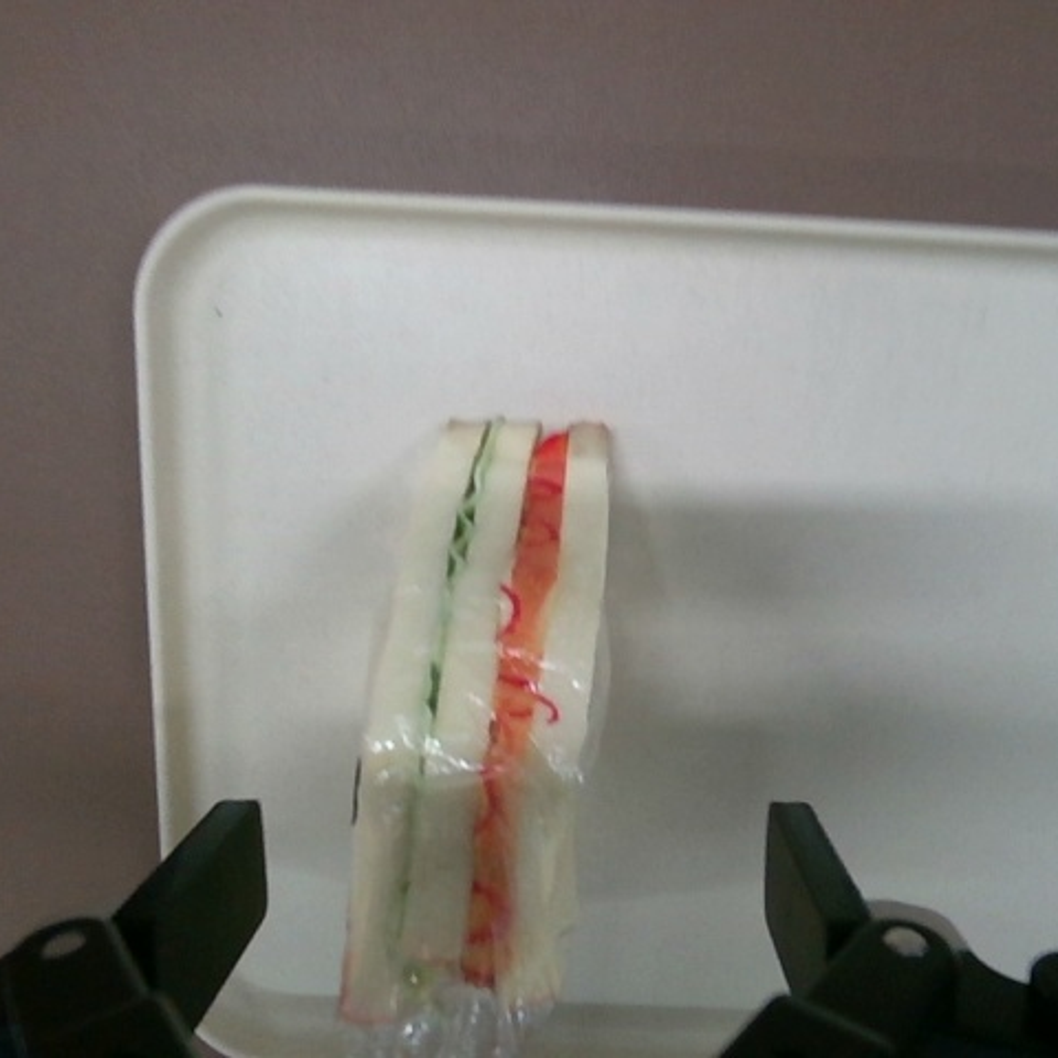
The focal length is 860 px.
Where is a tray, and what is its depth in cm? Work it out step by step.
Location: (865, 552)
Edges: (688, 1005), (737, 217)
Apparent size = √((737 − 688)² + (1005 − 217)²) = 790 px
Real size ≈ 24.3 cm
Distance = focal length × real size / apparent size = 860 × 24.3 / 790 = 26.5 cm
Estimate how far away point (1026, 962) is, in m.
0.277
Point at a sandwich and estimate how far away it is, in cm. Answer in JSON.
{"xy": [481, 708], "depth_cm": 18.1}
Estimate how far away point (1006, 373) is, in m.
0.241
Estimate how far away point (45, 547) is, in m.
0.252
